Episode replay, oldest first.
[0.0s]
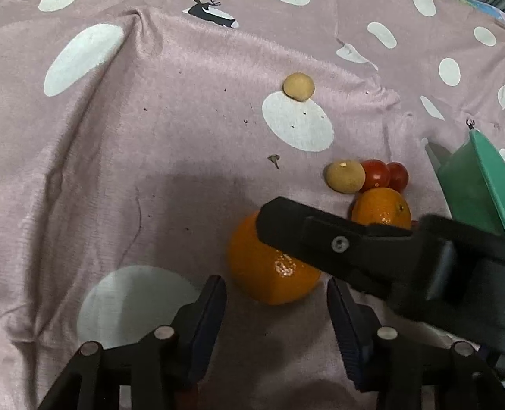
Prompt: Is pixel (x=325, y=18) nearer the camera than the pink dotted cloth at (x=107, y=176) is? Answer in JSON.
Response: {"result": false}

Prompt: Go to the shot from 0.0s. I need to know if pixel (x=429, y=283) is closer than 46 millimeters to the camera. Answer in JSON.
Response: {"result": true}

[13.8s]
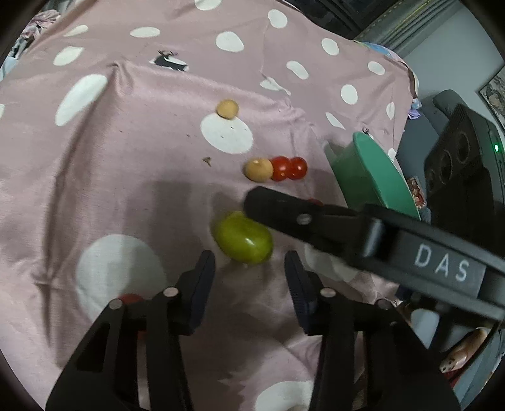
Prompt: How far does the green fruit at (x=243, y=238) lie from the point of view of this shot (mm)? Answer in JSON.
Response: {"result_mm": 130}

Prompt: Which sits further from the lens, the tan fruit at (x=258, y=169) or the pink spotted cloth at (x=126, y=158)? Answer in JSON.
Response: {"result": "tan fruit"}

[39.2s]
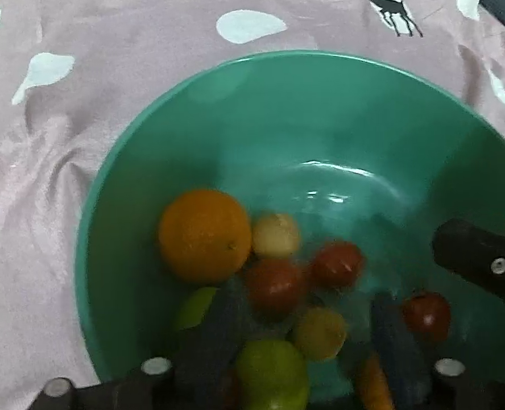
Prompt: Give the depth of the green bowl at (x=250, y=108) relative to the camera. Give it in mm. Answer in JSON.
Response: {"result_mm": 179}

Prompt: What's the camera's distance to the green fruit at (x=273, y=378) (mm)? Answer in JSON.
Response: {"result_mm": 128}

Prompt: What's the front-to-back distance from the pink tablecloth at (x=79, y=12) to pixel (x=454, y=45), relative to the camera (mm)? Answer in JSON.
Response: {"result_mm": 89}

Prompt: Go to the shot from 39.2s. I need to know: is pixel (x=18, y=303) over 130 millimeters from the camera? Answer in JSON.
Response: {"result": true}

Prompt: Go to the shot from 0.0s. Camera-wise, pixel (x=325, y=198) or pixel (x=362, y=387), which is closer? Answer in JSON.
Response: {"result": "pixel (x=362, y=387)"}

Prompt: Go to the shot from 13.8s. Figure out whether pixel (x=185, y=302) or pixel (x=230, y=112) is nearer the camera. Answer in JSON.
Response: {"result": "pixel (x=185, y=302)"}

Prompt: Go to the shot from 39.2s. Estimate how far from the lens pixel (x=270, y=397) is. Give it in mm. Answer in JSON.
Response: {"result_mm": 124}

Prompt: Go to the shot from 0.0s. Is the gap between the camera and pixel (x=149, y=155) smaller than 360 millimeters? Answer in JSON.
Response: {"result": true}

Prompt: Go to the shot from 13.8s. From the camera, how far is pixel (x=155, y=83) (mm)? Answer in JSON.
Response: {"result_mm": 172}

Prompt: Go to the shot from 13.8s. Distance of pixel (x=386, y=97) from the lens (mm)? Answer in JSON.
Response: {"result_mm": 479}

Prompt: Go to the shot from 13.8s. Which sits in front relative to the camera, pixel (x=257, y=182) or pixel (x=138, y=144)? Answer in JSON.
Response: {"result": "pixel (x=138, y=144)"}

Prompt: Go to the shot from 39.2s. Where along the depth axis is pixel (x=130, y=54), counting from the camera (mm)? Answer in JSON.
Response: {"result_mm": 269}

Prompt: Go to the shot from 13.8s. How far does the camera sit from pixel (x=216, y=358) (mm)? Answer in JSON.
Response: {"result_mm": 87}

